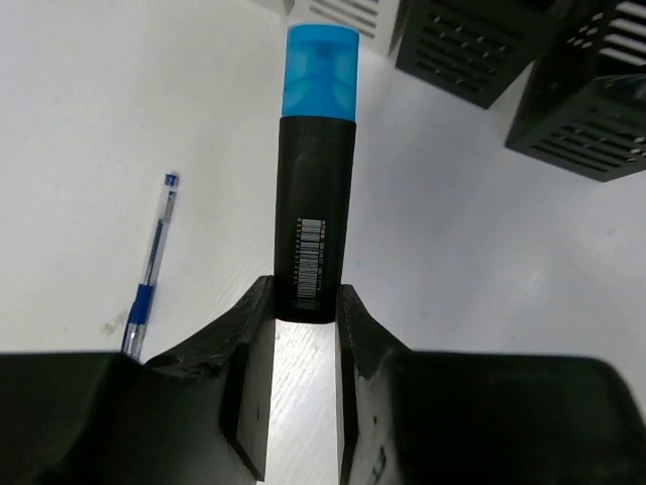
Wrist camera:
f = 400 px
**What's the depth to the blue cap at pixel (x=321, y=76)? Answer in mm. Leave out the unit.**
132

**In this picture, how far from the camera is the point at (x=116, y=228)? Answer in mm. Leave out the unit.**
302

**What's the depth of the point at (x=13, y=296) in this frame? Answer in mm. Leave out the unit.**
306

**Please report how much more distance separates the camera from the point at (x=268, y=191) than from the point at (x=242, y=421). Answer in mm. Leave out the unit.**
213

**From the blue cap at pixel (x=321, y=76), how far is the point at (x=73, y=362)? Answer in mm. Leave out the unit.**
120

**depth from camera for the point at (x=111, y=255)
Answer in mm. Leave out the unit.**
302

